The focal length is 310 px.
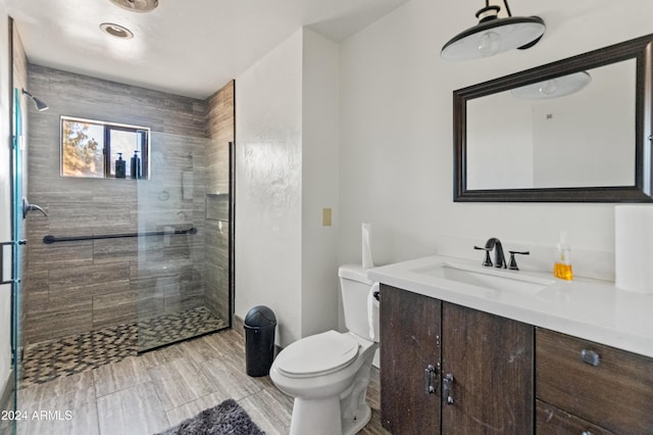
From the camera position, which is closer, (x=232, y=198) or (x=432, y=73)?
(x=432, y=73)

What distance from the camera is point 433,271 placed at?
1.59m

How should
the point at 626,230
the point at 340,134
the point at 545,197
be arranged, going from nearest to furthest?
the point at 626,230
the point at 545,197
the point at 340,134

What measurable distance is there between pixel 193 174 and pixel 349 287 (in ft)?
7.13

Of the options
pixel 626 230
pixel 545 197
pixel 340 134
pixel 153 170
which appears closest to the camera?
pixel 626 230

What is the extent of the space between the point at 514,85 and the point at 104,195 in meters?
3.46

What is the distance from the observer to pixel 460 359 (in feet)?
3.72

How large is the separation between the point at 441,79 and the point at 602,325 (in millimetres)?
1454

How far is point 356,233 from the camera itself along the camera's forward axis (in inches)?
89.7

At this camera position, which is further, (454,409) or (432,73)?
(432,73)

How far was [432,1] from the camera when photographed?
5.93ft

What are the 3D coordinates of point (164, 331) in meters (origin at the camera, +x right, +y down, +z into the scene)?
(-1.51, 1.06, 2.89)

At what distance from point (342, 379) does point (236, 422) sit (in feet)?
2.37

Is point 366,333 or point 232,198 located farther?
point 232,198

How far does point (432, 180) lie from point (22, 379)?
310cm

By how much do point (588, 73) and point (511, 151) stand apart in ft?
1.32

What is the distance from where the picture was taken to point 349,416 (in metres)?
1.70

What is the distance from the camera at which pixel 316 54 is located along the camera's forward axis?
2.26 metres

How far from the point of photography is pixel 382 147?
211 centimetres

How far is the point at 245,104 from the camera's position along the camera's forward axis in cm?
291

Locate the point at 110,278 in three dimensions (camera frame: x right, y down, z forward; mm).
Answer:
(-2137, 601, 3072)

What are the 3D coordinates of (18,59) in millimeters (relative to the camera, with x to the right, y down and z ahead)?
(-2239, -1147, 2258)

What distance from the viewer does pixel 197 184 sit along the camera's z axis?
3.23 metres
